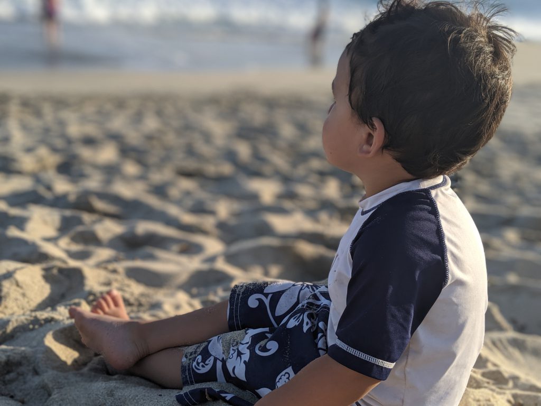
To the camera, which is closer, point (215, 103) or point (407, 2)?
point (407, 2)

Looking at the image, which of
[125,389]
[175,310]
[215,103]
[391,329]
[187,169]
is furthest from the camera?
[215,103]

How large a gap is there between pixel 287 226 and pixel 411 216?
1974 millimetres

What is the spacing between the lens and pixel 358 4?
24.4 m

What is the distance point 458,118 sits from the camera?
48.1 inches

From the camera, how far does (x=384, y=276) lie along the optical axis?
1.18 metres

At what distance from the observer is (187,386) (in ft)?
5.29

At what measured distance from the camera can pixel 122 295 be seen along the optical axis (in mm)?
2299

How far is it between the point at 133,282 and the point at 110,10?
15.5 metres

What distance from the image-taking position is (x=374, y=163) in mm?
1338

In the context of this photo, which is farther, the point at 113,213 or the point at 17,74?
the point at 17,74

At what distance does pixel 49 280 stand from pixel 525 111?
6552mm

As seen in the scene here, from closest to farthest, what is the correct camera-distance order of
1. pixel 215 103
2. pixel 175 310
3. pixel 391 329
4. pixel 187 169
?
pixel 391 329, pixel 175 310, pixel 187 169, pixel 215 103

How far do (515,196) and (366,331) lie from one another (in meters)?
3.22

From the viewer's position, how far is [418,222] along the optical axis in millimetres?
1238

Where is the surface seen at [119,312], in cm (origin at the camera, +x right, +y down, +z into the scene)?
(-52, 38, 200)

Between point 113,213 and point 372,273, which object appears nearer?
point 372,273

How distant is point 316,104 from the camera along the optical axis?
23.9ft

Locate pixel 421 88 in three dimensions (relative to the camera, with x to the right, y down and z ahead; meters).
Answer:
(0.31, -0.24, 1.20)

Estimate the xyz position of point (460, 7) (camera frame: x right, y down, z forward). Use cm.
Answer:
(44, -45, 132)

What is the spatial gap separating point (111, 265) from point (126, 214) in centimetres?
76

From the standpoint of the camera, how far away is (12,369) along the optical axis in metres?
1.73

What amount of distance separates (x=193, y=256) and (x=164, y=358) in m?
1.09
